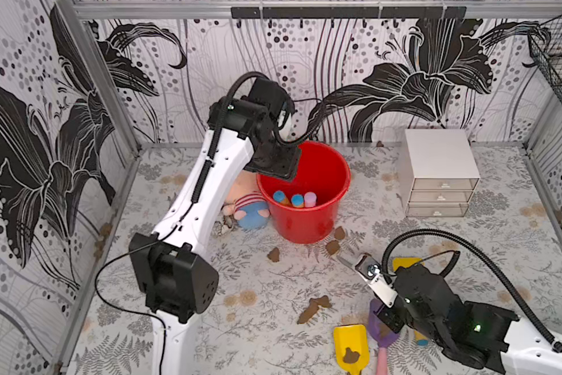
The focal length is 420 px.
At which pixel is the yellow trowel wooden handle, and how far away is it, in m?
(352, 342), 0.863 m
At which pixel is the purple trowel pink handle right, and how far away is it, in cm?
(381, 335), 87.4 cm
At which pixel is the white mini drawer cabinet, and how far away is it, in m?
(439, 174), 0.972 m
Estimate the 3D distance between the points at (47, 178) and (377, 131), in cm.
84.4
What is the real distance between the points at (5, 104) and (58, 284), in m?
0.40
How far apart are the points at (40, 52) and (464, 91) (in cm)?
101.3
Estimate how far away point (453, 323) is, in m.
0.58
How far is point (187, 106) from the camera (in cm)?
117.0
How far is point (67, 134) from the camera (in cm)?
94.9
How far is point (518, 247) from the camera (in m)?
1.01
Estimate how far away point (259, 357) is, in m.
0.85
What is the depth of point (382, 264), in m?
0.67
